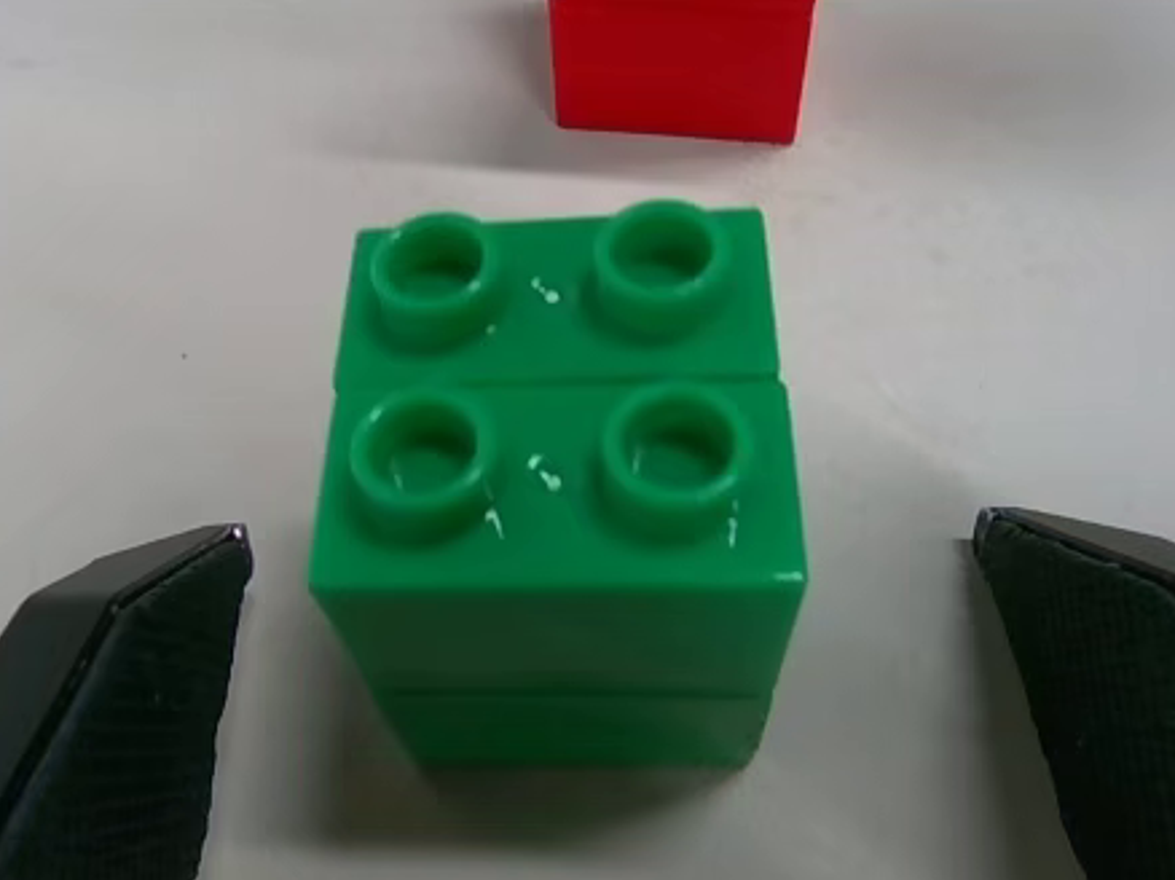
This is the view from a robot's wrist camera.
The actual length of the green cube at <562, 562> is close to 0.046 metres.
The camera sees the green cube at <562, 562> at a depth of 0.071 metres.
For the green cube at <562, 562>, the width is 0.033 metres.
